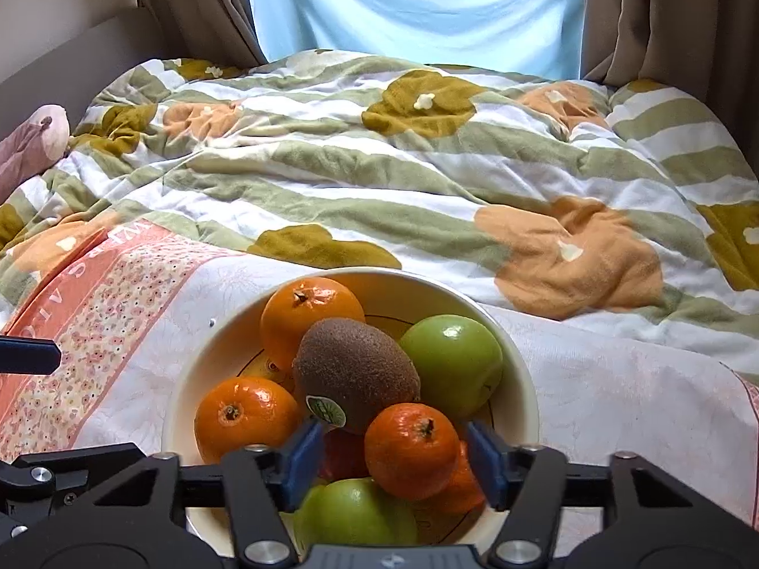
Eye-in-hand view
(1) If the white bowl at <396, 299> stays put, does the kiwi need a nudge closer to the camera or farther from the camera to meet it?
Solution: farther
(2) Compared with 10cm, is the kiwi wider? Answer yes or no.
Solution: No.
